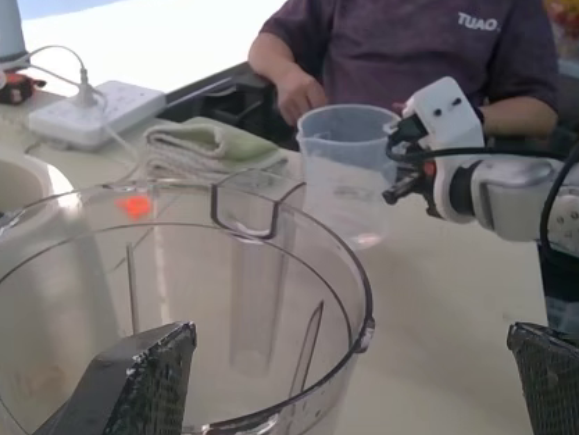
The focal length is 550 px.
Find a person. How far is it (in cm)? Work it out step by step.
Pixel: (413, 32)
Endpoints: (255, 41), (556, 51)
Apparent size = √((556 - 255)² + (51 - 41)²) = 301 px
Actual size ≈ 58.0 cm
Distance = focal length × actual size / apparent size = 550 × 58.0 / 301 = 106.0 cm
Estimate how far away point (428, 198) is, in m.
0.473
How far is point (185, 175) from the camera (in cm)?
61.6
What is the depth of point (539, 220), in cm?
38.6
